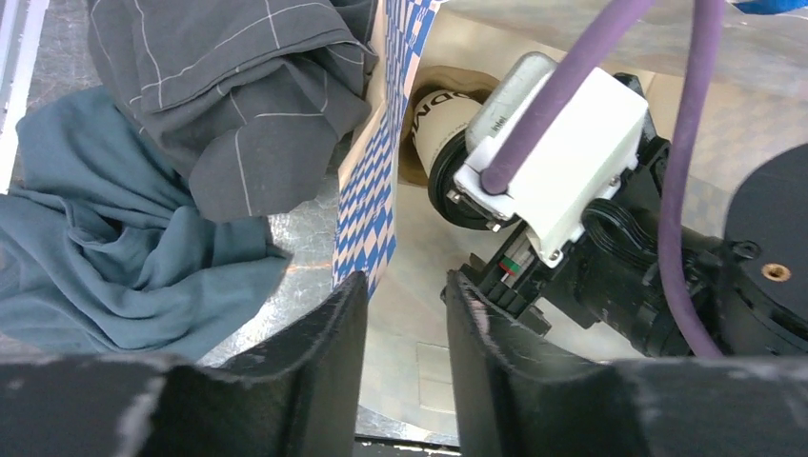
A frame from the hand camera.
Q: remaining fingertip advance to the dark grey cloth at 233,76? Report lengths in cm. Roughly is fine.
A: 20
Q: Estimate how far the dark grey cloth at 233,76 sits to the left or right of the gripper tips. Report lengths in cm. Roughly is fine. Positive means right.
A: -13
